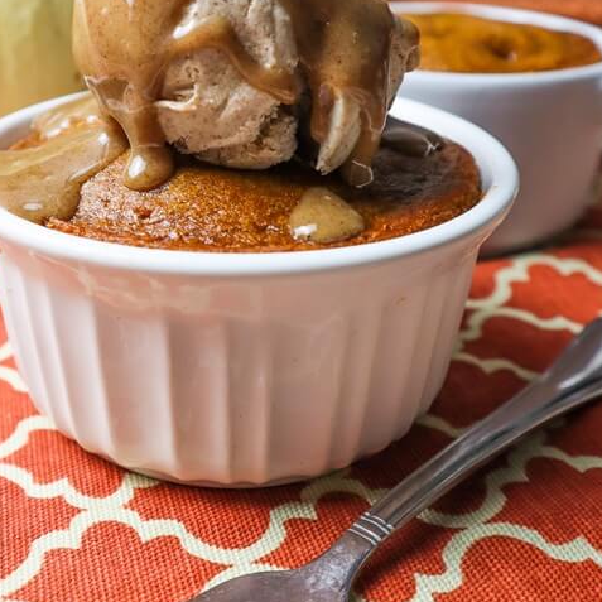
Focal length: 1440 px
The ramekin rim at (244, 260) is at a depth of 226 mm.
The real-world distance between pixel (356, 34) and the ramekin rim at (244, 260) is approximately 44 mm.
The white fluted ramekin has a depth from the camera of 236 mm.
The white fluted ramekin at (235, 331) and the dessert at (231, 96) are 39 mm apart.
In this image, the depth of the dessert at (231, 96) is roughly 240 mm.
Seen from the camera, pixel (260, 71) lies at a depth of 236 mm.
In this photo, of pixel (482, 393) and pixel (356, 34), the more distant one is pixel (482, 393).
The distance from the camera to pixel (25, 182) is 256 mm.
